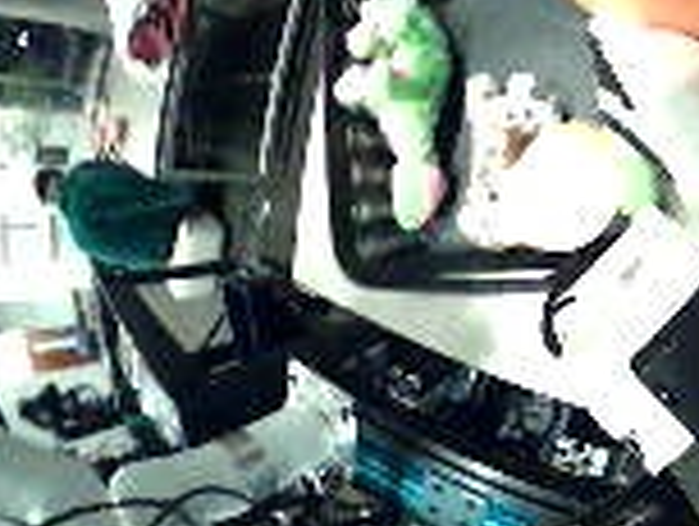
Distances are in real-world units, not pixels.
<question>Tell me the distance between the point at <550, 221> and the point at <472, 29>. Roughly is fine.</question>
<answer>Looks like 0.29 m.</answer>
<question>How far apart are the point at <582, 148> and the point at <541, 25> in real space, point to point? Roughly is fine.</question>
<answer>Straight line: 0.21 m.</answer>
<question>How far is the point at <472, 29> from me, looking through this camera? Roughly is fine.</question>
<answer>Roughly 0.34 m.</answer>
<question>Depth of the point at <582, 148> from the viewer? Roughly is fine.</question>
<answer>It's 0.18 m away.</answer>
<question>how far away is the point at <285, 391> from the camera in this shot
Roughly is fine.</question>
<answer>Its depth is about 0.80 m.</answer>
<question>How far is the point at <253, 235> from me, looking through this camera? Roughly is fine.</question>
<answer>I'd say 1.95 m.</answer>
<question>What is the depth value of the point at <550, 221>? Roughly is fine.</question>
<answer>I'd estimate 0.20 m.</answer>
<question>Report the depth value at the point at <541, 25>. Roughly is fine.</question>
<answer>Approximately 0.28 m.</answer>
